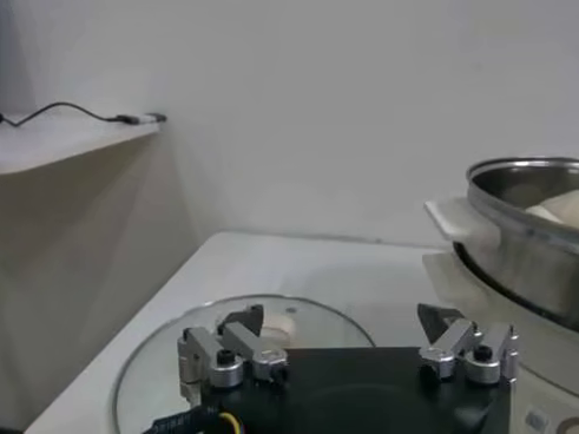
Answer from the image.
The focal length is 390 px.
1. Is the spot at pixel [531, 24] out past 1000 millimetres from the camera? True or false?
False.
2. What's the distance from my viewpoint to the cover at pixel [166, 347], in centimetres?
It's about 46.7 centimetres away.
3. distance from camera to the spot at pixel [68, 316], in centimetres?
The depth is 94.4 centimetres.
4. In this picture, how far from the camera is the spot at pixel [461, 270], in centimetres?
Estimated at 34.6 centimetres.
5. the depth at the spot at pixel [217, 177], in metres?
Roughly 0.749 metres from the viewpoint.
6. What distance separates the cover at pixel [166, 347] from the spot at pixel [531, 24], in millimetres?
I get 681 millimetres.
